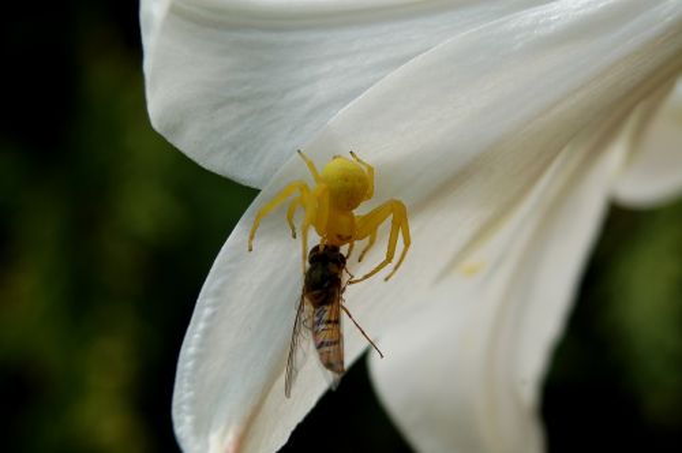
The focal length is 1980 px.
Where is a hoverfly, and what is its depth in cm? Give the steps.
Position in the image: (322, 314)
Opposite edges: (288, 396), (328, 244)
Size in pixels = sqrt((328 - 288)**2 + (396 - 244)**2) = 157 px
Physical size ~ 1.2 cm
Distance = focal length * physical size / size in pixels = 1980 * 1.2 / 157 = 15.1 cm
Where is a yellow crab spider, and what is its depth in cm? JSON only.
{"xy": [340, 210], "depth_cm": 14.5}
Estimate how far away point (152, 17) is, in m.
0.136
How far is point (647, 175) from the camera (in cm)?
19.6
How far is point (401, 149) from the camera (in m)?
0.140
